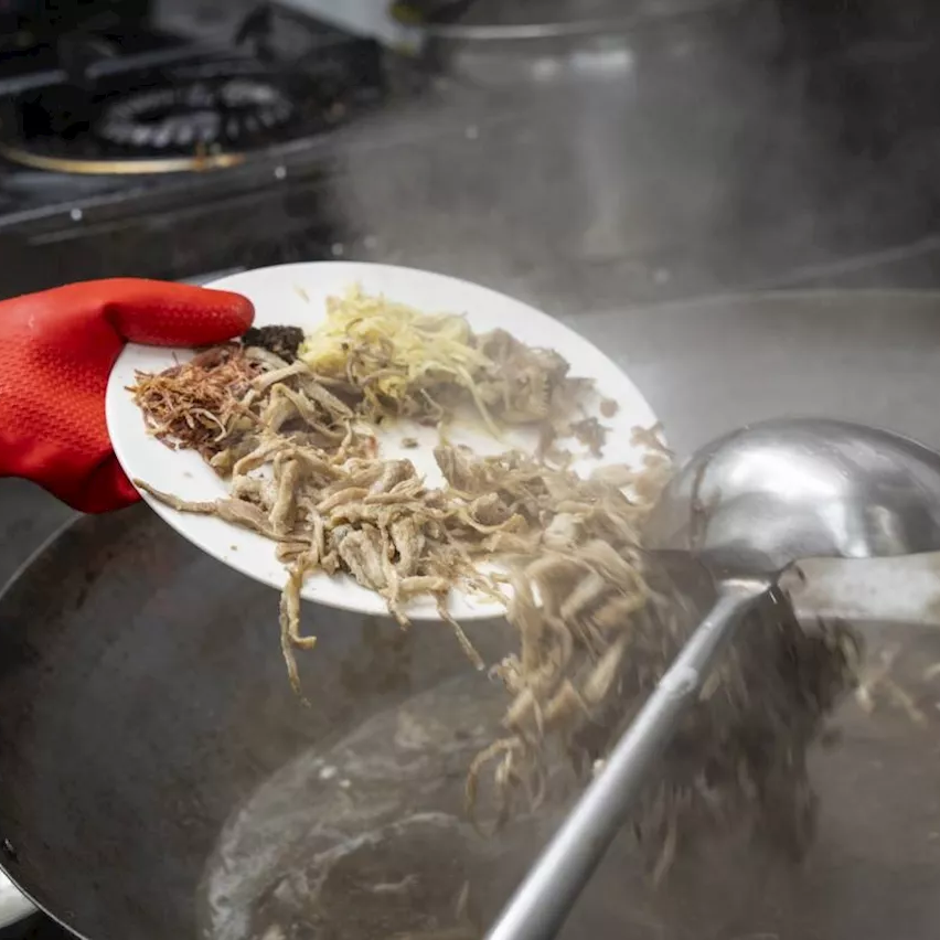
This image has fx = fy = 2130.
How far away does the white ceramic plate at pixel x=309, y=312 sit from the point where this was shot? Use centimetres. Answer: 108 cm.
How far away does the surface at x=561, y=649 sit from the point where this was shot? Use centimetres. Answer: 94 cm.
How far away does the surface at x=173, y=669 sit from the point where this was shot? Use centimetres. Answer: 110 cm.
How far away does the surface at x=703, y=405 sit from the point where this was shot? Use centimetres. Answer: 123 cm.
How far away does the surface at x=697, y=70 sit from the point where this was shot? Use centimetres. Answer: 138 cm.
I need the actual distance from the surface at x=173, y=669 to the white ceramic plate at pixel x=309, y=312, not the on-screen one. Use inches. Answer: 8 in.
